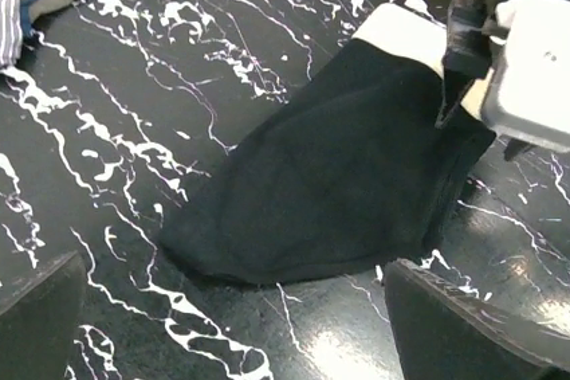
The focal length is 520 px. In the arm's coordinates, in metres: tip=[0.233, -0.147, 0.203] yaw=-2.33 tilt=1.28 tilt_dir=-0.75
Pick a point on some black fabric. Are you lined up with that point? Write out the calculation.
Black fabric: pixel (345, 185)
Going straight down, the gripper lands at: (246, 360)
Error right in the picture ≈ 0.069 m
Error up in the picture ≈ 0.118 m
Picture right, in the arm's axes = (cos(yaw), sin(yaw)) = (cos(-2.33), sin(-2.33)) = (-0.688, -0.725)
Picture up, in the arm's axes = (-sin(yaw), cos(yaw)) = (0.725, -0.688)
Move = error right × picture right + error up × picture up = 0.069 × (-0.688, -0.725) + 0.118 × (0.725, -0.688) = (0.038, -0.131) m
Target = tip + move = (0.233, -0.147) + (0.038, -0.131) = (0.271, -0.278) m
Distance to move = √(0.038² + (-0.131)²) = 0.136 m
Lined up (within 0.02 m)? 0.136 ≥ 0.02, so no
